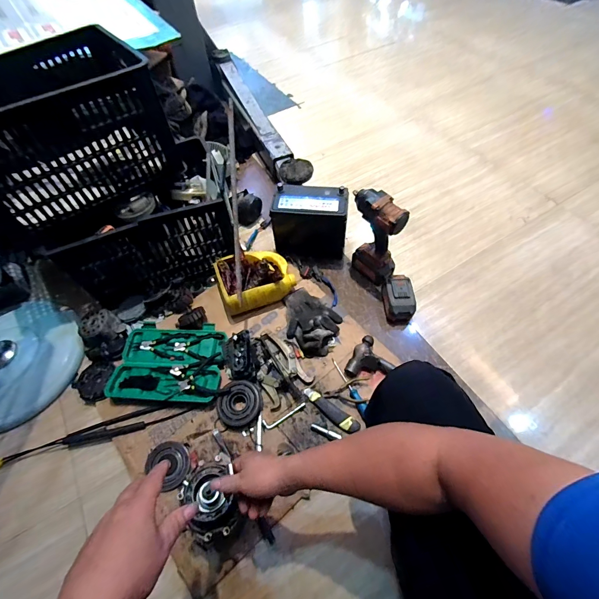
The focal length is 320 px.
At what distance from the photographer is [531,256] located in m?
1.09

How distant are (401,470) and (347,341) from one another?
1.894ft

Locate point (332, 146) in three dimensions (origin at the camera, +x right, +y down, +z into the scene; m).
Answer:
(0.150, -0.702, 1.464)

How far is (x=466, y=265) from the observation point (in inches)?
42.00

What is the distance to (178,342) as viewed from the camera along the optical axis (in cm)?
92.7

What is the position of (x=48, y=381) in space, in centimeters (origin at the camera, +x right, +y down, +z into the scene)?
(-70.3, 22.9, 89.2)

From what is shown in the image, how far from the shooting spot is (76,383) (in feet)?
2.93

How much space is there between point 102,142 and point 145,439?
2.443 feet

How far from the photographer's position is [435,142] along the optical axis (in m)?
1.40

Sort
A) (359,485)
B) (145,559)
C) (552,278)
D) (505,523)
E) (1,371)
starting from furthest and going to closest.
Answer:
(552,278) → (1,371) → (359,485) → (145,559) → (505,523)

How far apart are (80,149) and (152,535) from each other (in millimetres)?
840

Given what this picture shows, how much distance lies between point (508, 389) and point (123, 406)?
101.6 centimetres

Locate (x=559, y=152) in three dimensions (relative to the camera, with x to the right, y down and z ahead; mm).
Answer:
(1124, -635, 1378)

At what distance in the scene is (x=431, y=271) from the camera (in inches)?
41.57

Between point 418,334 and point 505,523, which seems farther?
point 418,334

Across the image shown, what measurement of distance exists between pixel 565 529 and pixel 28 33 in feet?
5.48

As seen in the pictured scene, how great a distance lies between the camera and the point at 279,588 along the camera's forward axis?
2.117 ft

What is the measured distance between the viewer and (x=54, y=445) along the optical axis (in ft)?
2.65

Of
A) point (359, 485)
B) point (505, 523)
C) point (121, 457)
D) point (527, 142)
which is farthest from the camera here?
point (527, 142)

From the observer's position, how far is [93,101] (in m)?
0.73

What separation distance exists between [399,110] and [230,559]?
6.035ft

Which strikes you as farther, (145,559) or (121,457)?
(121,457)
